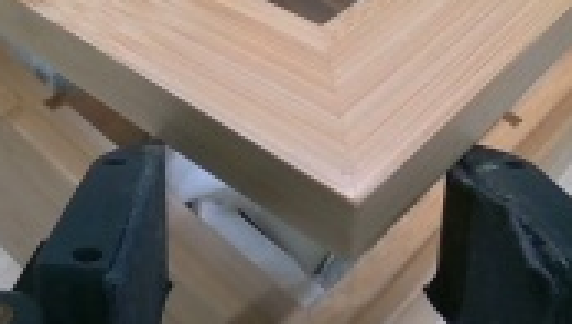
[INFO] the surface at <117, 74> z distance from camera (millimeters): 98
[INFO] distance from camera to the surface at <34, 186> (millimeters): 152
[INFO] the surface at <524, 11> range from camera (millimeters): 103
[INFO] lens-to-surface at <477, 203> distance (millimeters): 90
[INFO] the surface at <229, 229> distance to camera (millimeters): 129
